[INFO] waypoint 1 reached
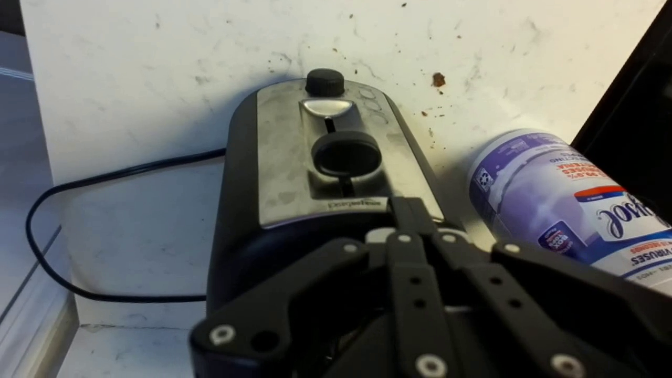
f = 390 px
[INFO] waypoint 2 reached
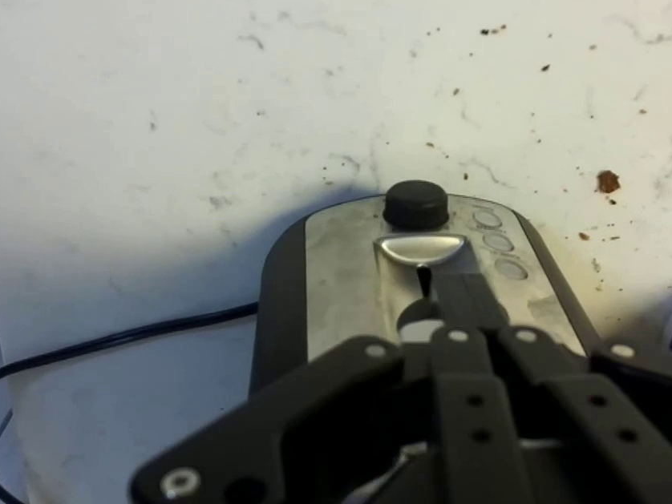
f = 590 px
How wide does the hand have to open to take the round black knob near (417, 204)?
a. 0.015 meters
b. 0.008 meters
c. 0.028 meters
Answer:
c
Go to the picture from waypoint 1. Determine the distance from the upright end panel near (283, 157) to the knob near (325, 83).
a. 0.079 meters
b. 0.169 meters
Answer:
a
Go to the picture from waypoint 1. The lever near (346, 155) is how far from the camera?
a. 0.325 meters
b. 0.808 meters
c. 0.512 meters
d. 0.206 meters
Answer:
d
